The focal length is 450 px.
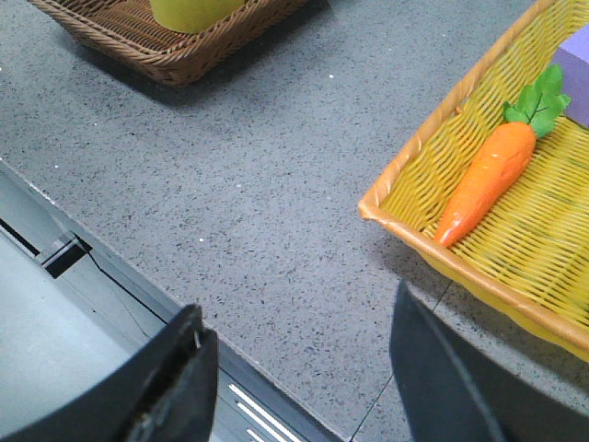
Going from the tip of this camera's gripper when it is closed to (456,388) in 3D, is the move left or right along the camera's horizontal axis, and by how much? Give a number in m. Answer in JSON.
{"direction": "right", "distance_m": 0.024}

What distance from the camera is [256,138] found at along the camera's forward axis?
0.437 metres

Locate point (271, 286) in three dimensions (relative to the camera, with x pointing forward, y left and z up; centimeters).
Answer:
(34.1, 1.5, -5.8)

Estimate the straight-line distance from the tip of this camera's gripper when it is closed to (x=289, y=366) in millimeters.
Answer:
202

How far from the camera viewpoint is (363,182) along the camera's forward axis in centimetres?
40.2

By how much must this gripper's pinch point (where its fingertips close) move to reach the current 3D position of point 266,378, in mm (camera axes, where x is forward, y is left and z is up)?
(185, 20, -79)

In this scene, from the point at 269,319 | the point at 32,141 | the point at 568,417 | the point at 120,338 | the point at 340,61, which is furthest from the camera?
the point at 120,338

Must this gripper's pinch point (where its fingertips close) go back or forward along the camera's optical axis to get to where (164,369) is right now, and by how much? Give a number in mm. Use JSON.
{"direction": "back", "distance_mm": 35}

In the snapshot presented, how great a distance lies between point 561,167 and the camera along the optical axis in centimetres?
39.9

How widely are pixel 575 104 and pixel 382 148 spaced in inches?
6.96

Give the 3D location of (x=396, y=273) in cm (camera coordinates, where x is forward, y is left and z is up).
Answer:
(34.6, -8.0, -4.8)

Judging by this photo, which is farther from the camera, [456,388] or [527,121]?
[527,121]

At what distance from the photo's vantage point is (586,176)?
1.294 feet

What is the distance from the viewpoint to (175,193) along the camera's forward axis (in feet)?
1.298

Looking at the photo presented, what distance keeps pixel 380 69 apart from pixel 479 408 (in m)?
0.476

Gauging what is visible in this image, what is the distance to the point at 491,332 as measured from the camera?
31.7 cm

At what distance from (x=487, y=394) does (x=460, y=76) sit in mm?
478

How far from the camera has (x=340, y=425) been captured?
282 mm

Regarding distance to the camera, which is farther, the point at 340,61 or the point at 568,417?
the point at 340,61

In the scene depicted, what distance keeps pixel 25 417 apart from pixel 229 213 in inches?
39.16

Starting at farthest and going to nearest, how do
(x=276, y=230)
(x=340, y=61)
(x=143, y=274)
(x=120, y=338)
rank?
(x=120, y=338) > (x=340, y=61) > (x=276, y=230) > (x=143, y=274)

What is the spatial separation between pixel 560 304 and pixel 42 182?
427mm

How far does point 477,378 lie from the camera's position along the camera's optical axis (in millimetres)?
76

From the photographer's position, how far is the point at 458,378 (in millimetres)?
76

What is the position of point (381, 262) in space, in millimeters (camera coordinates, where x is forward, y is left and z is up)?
(352, -70, -41)

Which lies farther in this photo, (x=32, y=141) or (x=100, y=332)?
(x=100, y=332)

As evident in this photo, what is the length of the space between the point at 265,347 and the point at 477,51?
414 millimetres
